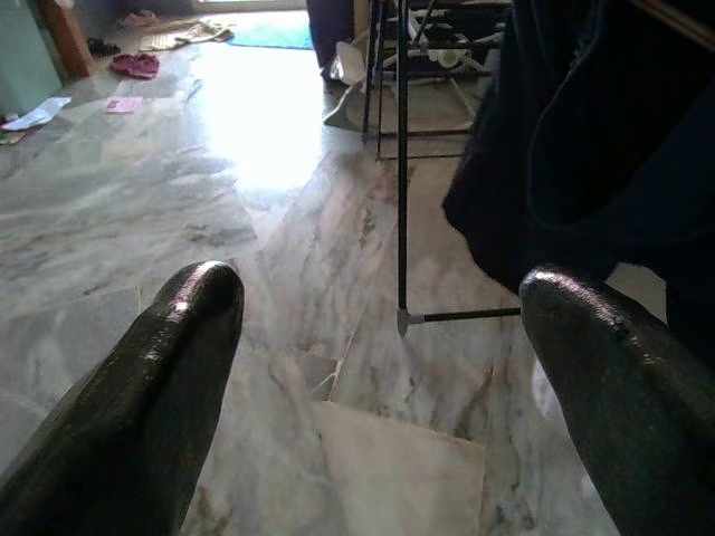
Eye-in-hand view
sensor-to-point x=566, y=415 distance:
8.7 centimetres
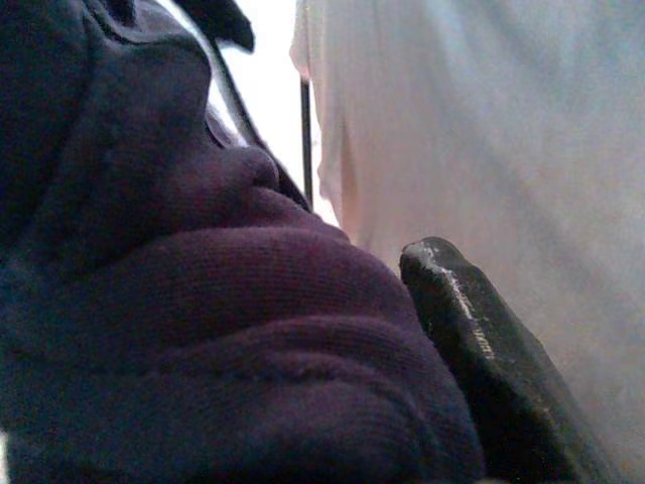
sensor-to-point x=252, y=191 distance:
6.9 centimetres
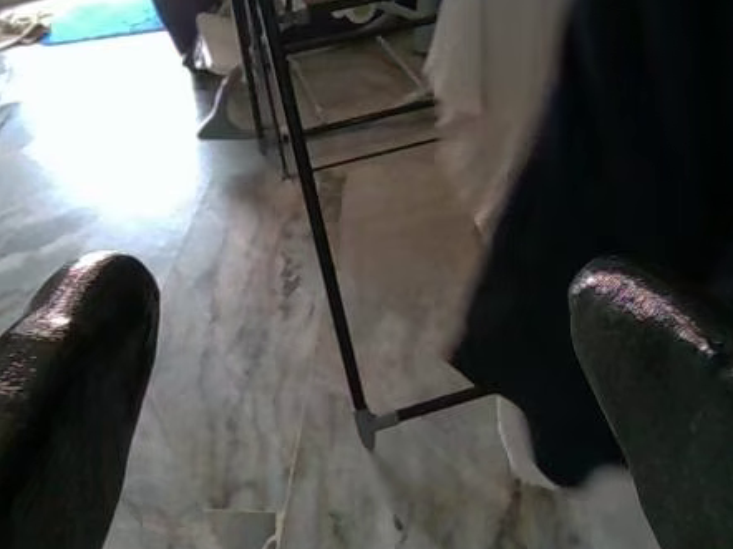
sensor-to-point x=19, y=486 distance:
5.8 centimetres
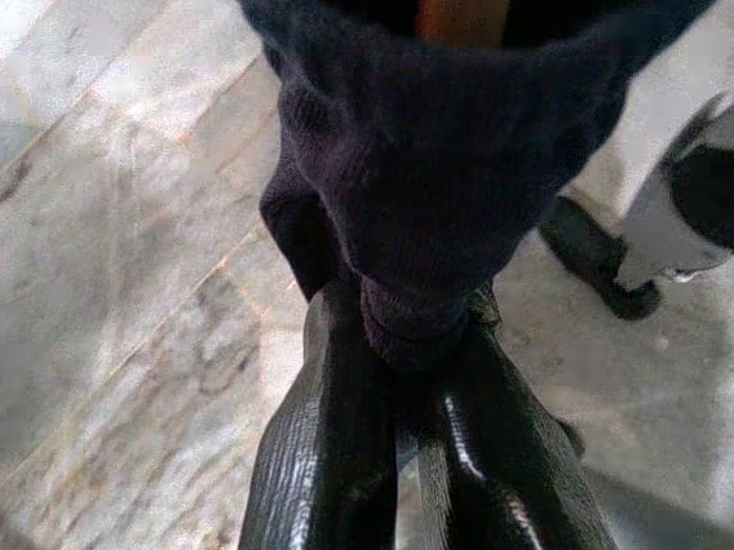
sensor-to-point x=140, y=382 distance:
69.8 centimetres
